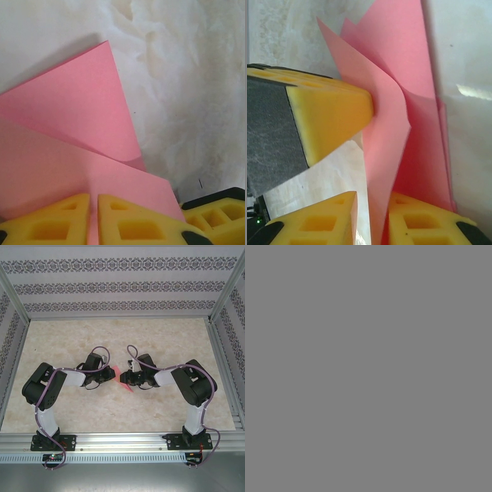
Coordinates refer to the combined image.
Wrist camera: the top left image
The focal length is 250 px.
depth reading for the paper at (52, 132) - 84 mm.
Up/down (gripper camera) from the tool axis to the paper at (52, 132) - Up.
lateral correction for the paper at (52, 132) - Left: 14 mm.
